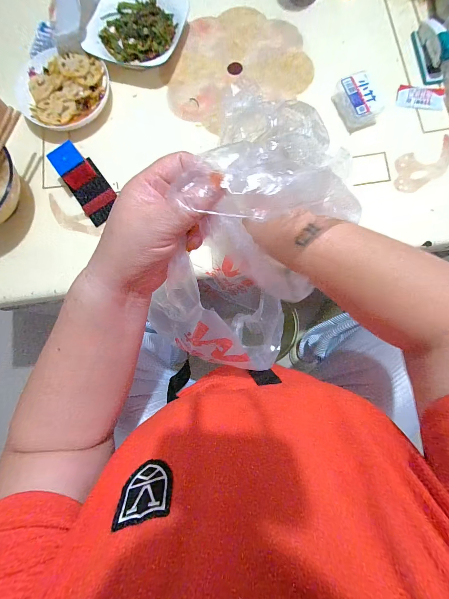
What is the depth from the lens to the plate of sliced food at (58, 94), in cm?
47.3
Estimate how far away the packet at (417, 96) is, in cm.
45.8
